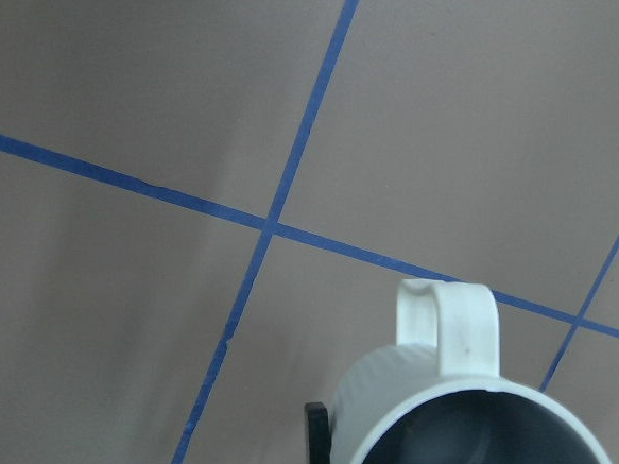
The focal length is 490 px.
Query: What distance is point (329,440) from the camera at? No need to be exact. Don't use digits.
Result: One hundred eighty-five millimetres
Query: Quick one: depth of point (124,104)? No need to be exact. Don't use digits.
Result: Three hundred twenty-four millimetres
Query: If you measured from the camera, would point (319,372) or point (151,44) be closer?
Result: Point (151,44)
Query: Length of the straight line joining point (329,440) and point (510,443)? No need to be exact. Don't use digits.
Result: Seventy-nine millimetres
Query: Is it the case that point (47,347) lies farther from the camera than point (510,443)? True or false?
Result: True
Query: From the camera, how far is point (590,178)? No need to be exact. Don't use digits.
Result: Five hundred two millimetres
